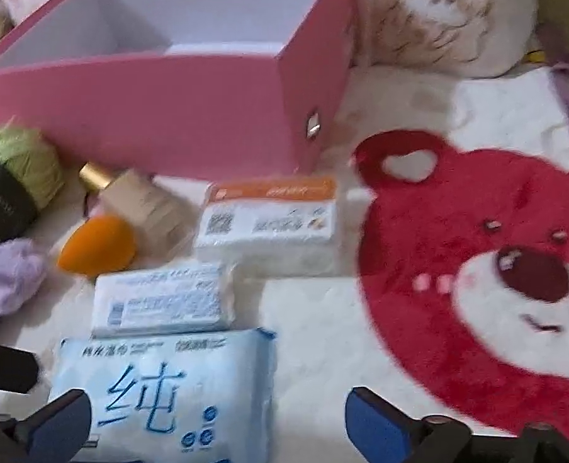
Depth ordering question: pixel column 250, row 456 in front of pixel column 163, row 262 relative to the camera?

yes

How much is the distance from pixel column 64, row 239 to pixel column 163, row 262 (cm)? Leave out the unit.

9.0

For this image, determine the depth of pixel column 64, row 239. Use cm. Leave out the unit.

31.9

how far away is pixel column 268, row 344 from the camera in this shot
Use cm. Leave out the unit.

23.9

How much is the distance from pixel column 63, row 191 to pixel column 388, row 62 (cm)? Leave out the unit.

31.1

